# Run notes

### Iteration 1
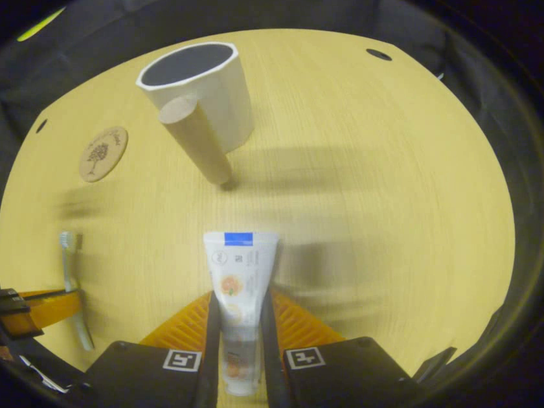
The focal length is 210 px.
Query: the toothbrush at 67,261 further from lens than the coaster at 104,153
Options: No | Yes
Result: No
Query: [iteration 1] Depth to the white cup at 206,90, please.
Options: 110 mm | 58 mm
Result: 110 mm

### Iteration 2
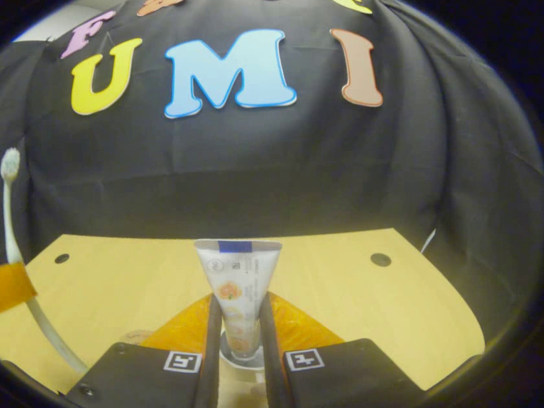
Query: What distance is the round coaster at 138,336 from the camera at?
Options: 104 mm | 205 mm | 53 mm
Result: 205 mm
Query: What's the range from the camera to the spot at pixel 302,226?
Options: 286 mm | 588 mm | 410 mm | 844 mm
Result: 588 mm
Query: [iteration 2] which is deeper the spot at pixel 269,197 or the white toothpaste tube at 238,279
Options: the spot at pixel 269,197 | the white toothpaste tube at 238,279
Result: the spot at pixel 269,197
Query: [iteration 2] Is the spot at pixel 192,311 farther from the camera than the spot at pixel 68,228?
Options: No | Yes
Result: No

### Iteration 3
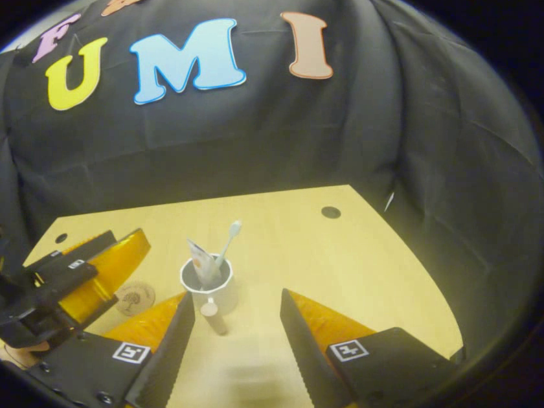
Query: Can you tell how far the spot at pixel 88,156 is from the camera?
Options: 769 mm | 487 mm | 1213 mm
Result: 487 mm
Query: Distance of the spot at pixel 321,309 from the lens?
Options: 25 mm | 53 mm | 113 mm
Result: 113 mm
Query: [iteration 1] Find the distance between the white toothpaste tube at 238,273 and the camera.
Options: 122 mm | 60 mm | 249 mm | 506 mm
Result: 122 mm
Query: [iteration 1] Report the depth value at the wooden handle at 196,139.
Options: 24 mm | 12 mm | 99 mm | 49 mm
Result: 99 mm
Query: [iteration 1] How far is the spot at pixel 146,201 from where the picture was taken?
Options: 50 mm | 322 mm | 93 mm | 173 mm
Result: 173 mm
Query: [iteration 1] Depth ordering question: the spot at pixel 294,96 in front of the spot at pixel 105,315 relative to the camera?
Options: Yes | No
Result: No
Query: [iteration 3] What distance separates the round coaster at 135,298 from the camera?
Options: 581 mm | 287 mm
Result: 287 mm
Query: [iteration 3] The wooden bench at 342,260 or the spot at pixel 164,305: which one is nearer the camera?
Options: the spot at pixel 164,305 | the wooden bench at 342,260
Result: the spot at pixel 164,305
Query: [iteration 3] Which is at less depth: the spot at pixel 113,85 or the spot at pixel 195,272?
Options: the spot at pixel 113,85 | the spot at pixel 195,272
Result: the spot at pixel 195,272
